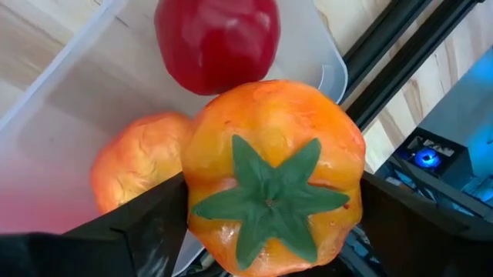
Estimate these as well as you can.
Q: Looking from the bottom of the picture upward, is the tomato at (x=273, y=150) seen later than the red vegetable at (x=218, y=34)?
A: no
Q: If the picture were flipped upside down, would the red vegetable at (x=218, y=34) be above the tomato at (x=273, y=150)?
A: no
